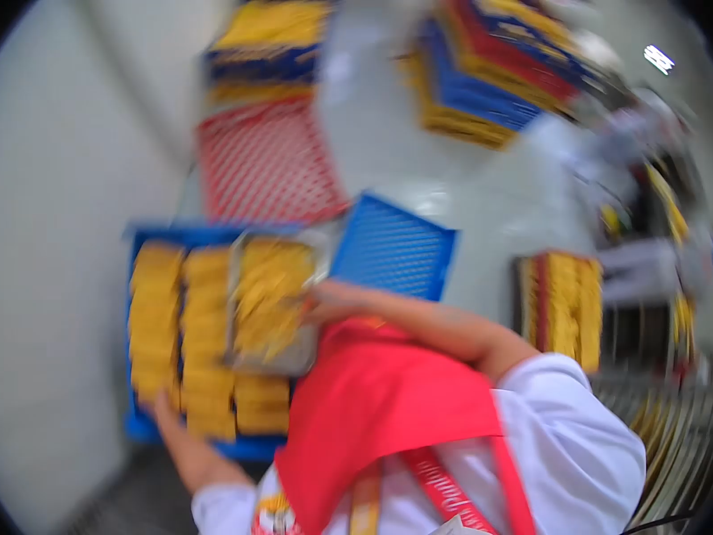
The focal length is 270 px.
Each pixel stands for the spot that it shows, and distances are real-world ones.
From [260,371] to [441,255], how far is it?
1.086 meters

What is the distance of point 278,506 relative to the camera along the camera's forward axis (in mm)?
180

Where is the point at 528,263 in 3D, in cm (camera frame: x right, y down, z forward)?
(94.5, -2.9, 129.2)

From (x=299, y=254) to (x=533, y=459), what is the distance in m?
0.551

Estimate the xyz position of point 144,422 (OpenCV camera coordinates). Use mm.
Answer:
(-555, 401, 466)

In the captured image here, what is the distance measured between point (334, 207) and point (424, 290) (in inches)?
23.88

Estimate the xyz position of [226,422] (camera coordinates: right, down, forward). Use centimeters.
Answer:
(-31.1, 36.7, 52.4)

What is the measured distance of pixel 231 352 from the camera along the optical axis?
0.550m

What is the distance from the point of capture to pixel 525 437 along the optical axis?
15.4 cm

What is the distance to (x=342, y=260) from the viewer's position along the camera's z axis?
1.306 meters

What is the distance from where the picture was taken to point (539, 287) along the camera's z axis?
122.1cm

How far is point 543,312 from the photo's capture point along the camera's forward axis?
3.907 feet

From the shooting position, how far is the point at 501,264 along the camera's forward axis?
1.650 metres

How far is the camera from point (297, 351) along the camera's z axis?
0.584m

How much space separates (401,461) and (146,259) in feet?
2.184

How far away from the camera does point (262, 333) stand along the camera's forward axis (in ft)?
1.857

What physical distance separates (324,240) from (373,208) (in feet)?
0.969

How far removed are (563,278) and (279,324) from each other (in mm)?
1479
